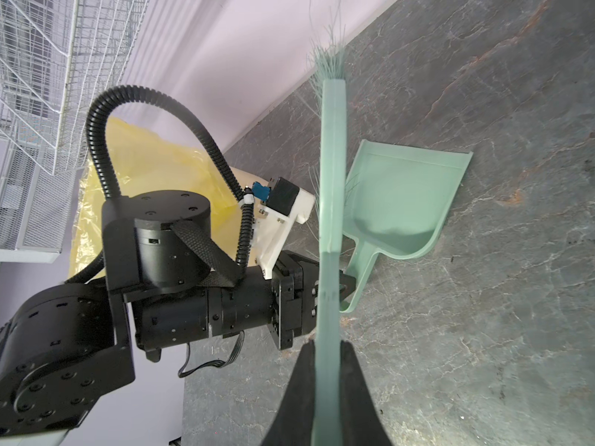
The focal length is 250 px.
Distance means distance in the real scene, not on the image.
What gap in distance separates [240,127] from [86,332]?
558 millimetres

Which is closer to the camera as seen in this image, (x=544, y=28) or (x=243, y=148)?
(x=544, y=28)

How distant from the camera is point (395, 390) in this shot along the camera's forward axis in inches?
10.93

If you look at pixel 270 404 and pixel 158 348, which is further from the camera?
pixel 270 404

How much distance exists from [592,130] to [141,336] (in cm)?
39.4

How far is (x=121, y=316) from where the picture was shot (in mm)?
197

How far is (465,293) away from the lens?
0.766ft

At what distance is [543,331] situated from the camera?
18.7 centimetres

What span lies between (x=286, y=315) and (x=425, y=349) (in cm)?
15.6

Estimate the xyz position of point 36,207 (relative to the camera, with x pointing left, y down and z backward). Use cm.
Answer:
(50.5, -3.0, -55.3)

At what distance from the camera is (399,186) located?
301 mm

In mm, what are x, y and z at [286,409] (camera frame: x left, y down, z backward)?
(2, 44, -66)

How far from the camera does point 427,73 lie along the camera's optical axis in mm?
289

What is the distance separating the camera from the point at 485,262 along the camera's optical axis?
223 millimetres

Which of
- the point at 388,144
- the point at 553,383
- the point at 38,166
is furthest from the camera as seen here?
the point at 38,166

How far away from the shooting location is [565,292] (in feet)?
0.587

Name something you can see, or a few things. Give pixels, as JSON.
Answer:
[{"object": "mint-green brush", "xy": [333, 154]}]

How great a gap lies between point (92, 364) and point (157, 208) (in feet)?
0.338
